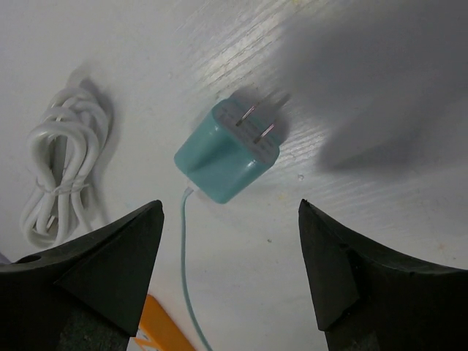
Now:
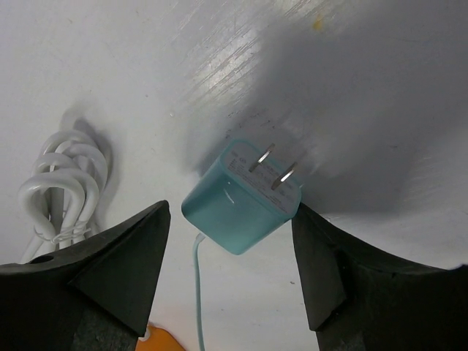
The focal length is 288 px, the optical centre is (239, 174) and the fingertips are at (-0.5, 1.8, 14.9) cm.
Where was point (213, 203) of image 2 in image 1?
[202, 154]
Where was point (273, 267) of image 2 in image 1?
[252, 223]
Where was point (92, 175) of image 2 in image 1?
[94, 131]
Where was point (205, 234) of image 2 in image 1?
[194, 183]
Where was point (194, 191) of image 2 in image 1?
[187, 142]
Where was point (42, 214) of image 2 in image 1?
[46, 165]
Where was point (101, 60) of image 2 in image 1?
[110, 23]
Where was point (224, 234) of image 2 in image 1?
[211, 183]
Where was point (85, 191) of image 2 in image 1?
[87, 146]
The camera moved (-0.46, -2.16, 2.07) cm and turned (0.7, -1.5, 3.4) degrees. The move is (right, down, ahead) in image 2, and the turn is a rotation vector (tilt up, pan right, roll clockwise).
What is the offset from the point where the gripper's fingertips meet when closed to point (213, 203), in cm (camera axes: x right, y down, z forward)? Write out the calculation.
In image 1: (202, 154)
Lens distortion: small
With the camera's turn undone = (202, 154) rotated by (-0.7, 1.5, -3.4) degrees = (209, 160)
Shift in y = 160 − 203 = -43 px
Pixels from centre = 160 − 174 = -14 px
Depth = (focal length × move down − pixels from centre × move ahead) ÷ shift = (288 × (-2.16) − (-14) × 2.07) ÷ (-43) = (-622.08 − (-28.98)) ÷ (-43) = -593.1 ÷ (-43) = 13.8 cm
Right of the camera = (x − centre x) × depth ÷ focal length = (213 − 239) × 13.8 ÷ 288 = -1.2 cm
Down from the camera = (y − centre y) × depth ÷ focal length = (203 − 174) × 13.8 ÷ 288 = 1.4 cm
Offset = (right, down, depth) − fingertips = (-1.2, 1.4, 13.8) − (-0.5, 1.8, 14.9) = (-0.7, -0.4, -1.1) cm
Would the fingertips close on that exact spot? maybe
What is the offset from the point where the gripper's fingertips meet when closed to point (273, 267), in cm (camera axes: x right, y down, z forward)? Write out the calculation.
In image 1: (252, 223)
Lens distortion: small
With the camera's turn undone = (252, 223) rotated by (-0.7, 1.5, -3.4) degrees = (263, 226)
Shift in y = 226 − 267 = -41 px
Pixels from centre = 226 − 174 = 52 px
Depth = (focal length × move down − pixels from centre × move ahead) ÷ shift = (288 × (-2.16) − 52 × 2.07) ÷ (-41) = (-622.08 − 107.64) ÷ (-41) = -729.72 ÷ (-41) = 17.8 cm
Right of the camera = (x − centre x) × depth ÷ focal length = (273 − 239) × 17.8 ÷ 288 = 2.1 cm
Down from the camera = (y − centre y) × depth ÷ focal length = (267 − 174) × 17.8 ÷ 288 = 5.7 cm
Offset = (right, down, depth) − fingertips = (2.1, 5.7, 17.8) − (-0.5, 1.8, 14.9) = (2.6, 3.9, 2.9) cm
Would the fingertips close on that exact spot? no
